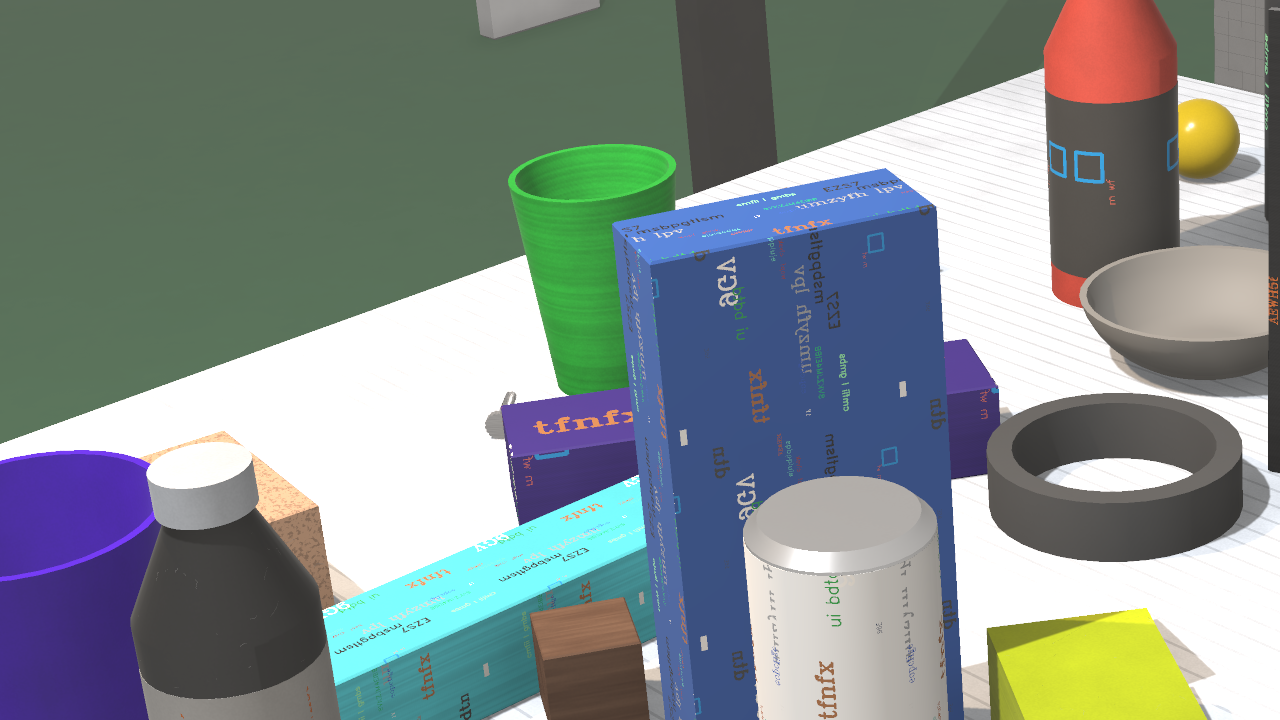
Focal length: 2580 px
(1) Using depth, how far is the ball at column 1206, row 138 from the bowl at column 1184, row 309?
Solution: My estimate is 17.2 centimeters.
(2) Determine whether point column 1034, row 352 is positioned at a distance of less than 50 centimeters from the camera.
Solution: No
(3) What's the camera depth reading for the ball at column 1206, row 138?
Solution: 126.3 centimeters or so.
